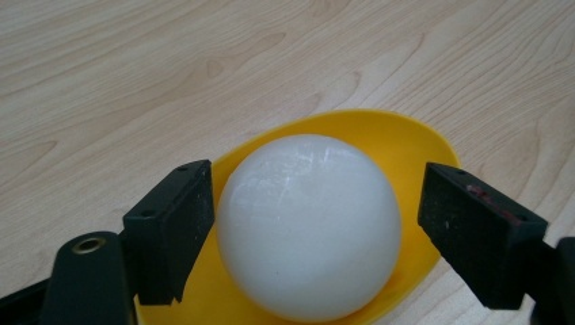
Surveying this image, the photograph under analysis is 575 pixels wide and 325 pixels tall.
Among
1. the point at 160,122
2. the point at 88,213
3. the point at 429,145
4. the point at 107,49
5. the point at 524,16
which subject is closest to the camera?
the point at 429,145

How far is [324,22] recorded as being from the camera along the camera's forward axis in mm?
218

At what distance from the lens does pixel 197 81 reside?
0.194 meters

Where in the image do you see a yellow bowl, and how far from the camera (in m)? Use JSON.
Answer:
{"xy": [408, 140], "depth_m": 0.124}

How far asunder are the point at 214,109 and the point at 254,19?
0.082 metres

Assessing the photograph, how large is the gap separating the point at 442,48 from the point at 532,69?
0.063m

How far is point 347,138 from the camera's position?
12.8 cm

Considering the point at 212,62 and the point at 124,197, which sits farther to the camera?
the point at 212,62

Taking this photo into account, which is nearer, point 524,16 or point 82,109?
point 82,109

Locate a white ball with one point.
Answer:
(308, 225)

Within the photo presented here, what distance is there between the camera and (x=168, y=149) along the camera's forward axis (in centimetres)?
17.4

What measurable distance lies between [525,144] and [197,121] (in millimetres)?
204

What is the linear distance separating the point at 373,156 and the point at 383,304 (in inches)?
2.41

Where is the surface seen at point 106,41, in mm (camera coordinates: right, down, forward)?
(-128, -86, 206)

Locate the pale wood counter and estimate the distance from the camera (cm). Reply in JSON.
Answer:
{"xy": [137, 69], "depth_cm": 19.7}

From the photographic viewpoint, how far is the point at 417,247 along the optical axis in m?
0.091

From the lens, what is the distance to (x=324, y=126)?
0.123 meters

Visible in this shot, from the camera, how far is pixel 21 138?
174 mm

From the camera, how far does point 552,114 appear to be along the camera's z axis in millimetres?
191

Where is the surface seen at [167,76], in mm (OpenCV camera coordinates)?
(-80, -58, 195)
